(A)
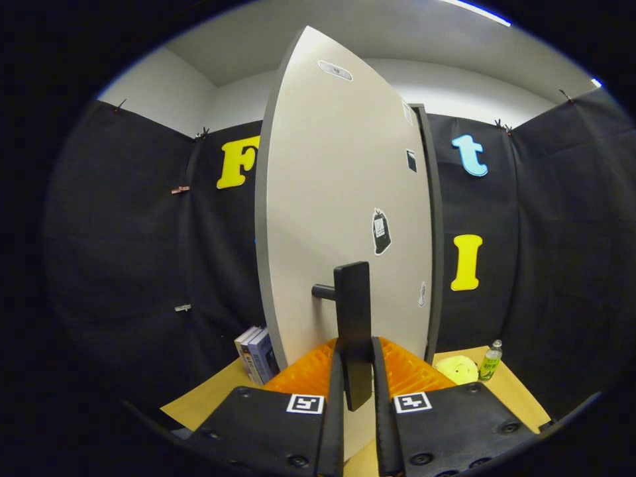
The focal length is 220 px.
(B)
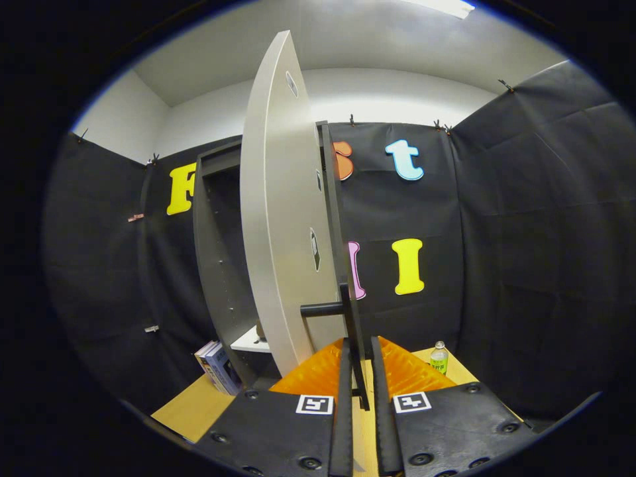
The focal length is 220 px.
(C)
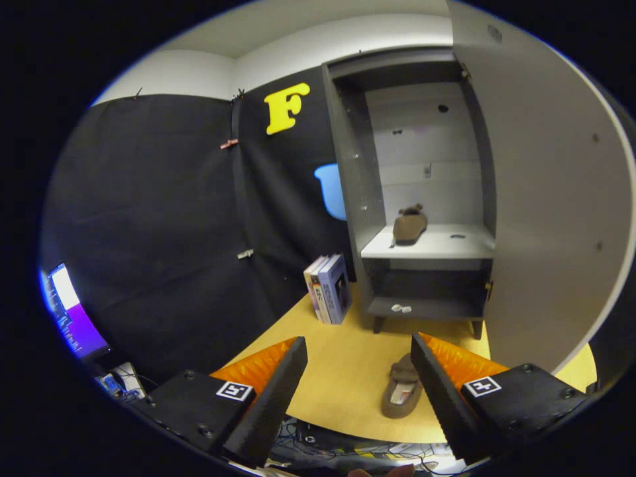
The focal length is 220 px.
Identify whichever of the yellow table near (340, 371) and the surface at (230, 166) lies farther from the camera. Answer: The surface at (230, 166)
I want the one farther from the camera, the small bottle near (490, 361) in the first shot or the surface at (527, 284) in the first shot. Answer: The surface at (527, 284) in the first shot
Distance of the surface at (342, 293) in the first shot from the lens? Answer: Approx. 11.1 cm
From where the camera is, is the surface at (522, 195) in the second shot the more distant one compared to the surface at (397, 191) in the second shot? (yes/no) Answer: No
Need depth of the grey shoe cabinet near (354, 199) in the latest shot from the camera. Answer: Approx. 51.8 cm
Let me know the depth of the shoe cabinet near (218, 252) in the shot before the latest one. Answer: Approx. 55.6 cm
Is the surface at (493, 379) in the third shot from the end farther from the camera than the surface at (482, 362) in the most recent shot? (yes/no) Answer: Yes
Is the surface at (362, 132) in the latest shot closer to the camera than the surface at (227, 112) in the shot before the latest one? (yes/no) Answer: Yes
